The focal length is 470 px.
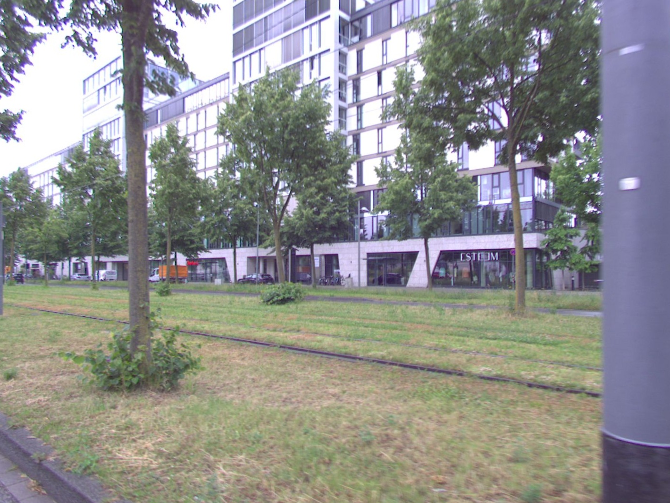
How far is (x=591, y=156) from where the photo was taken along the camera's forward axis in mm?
21122

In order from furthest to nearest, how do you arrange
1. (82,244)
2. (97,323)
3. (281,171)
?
(82,244) → (281,171) → (97,323)

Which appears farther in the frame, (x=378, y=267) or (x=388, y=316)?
(x=378, y=267)

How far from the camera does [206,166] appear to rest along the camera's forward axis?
69494mm

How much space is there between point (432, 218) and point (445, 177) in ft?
10.4

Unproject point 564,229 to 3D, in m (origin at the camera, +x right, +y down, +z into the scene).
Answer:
(18.05, -1.67, 37.12)

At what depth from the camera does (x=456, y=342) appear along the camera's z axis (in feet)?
30.6

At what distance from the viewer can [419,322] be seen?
44.8 feet

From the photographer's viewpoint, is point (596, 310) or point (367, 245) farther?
point (367, 245)

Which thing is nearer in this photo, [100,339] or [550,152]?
[100,339]

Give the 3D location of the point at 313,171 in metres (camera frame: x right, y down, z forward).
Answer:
(-0.88, -3.18, 19.60)

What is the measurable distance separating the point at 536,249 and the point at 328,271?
24018 mm

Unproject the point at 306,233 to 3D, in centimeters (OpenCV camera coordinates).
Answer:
(-193, -122, 3262)

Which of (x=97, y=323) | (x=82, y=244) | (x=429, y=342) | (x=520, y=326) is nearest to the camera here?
(x=429, y=342)

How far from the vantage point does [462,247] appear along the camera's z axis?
41.8 m

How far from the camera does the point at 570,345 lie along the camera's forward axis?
28.8 feet

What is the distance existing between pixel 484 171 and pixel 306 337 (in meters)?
34.1

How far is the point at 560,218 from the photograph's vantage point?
120ft

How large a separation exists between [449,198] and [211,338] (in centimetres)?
1913

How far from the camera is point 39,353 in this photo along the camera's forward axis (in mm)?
8285

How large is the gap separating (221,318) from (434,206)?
14.8 m

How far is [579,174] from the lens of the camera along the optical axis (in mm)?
22344

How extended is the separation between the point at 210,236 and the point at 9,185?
23527 mm
